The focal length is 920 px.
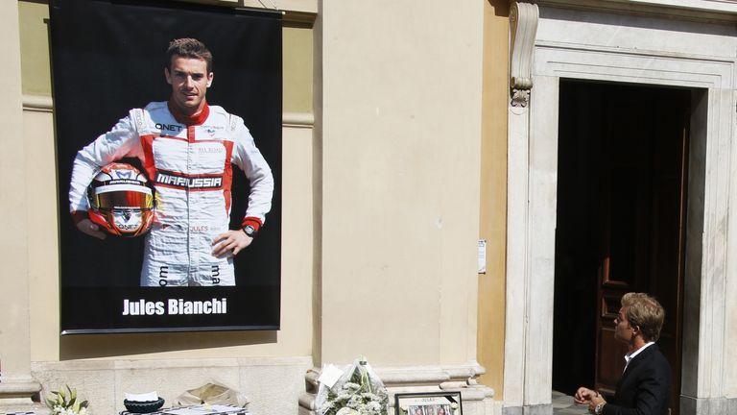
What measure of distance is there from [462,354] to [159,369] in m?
2.34

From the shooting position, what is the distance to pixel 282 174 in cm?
699

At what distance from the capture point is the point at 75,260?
6.37 meters

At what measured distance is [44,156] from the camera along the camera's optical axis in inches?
250

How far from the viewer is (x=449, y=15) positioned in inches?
282

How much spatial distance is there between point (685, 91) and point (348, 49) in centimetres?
359

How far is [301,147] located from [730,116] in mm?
4080

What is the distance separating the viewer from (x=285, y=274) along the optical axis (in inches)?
276

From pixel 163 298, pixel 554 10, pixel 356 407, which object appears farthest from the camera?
pixel 554 10

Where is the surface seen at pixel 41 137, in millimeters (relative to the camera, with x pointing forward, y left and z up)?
(6336, 2250, 479)

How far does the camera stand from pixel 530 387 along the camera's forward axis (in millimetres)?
7680

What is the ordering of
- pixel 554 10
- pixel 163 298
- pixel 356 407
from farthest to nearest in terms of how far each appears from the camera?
pixel 554 10 > pixel 163 298 > pixel 356 407

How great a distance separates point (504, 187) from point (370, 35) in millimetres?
1721

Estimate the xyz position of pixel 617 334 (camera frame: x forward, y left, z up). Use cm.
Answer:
(516, -140, -71)

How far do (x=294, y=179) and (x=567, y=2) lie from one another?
280 cm

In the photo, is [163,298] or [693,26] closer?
[163,298]

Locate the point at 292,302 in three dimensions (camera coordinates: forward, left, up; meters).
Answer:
(7.04, 0.58, -0.72)

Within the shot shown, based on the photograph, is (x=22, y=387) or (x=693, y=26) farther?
(x=693, y=26)

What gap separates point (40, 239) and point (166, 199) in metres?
0.89

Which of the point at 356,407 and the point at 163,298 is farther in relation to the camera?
the point at 163,298

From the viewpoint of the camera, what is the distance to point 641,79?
8.06 m

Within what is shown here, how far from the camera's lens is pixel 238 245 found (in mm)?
6832

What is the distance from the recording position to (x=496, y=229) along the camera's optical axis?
25.0 ft
